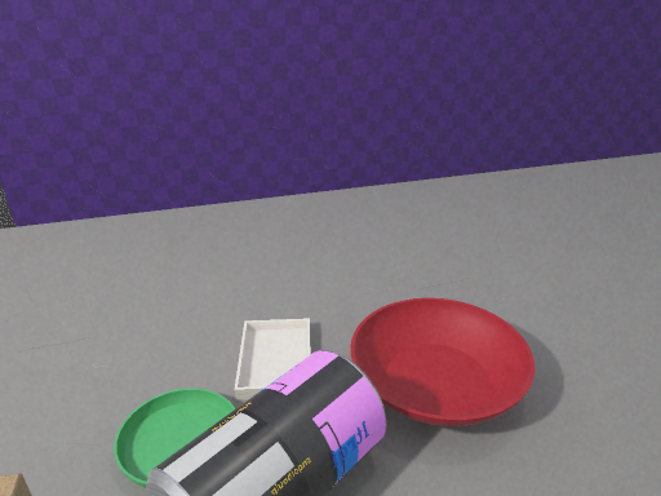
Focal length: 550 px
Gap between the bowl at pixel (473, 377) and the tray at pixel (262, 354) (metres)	0.033 m
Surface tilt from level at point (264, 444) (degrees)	20 degrees
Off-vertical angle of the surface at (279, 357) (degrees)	90 degrees
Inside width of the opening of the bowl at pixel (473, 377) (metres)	0.118 m
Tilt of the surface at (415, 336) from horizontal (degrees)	33 degrees
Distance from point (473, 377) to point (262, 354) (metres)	0.156 m
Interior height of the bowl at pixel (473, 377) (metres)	0.025 m
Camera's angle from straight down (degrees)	60 degrees
